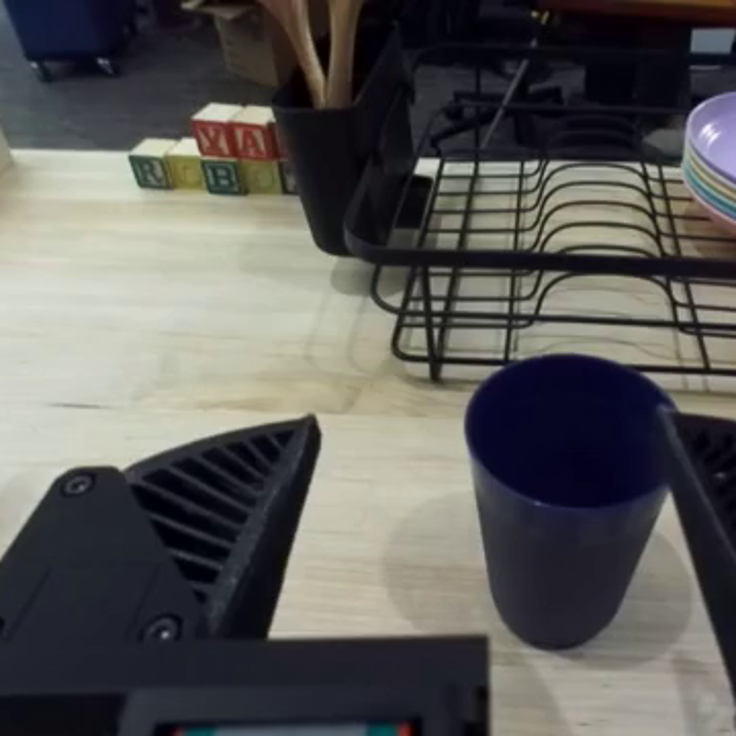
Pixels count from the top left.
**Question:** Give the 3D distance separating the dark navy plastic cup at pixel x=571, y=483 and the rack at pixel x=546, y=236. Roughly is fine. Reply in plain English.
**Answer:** Estimated: 27 centimeters.

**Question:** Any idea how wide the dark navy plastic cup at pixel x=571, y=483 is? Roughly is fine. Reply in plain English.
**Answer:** About 6 centimeters.

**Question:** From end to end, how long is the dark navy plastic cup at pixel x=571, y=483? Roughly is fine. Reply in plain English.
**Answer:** It's 12 centimeters long.

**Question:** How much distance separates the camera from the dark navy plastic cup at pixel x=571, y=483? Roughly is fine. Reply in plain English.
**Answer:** Looks like 32 centimeters.

